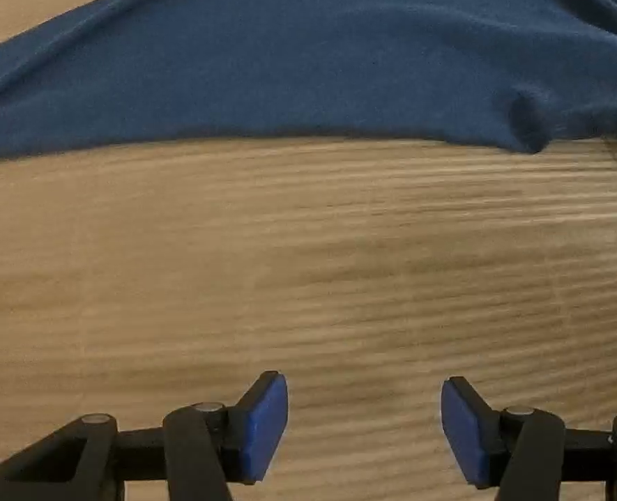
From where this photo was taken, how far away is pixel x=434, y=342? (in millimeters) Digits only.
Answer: 188
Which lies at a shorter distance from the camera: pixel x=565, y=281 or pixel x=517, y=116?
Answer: pixel x=565, y=281
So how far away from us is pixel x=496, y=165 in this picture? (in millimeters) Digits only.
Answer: 227
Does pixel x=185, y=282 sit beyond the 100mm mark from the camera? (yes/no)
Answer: Yes.
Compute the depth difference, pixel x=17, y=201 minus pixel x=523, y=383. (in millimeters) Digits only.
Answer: 37
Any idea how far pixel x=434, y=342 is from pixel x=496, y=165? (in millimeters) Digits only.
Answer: 92
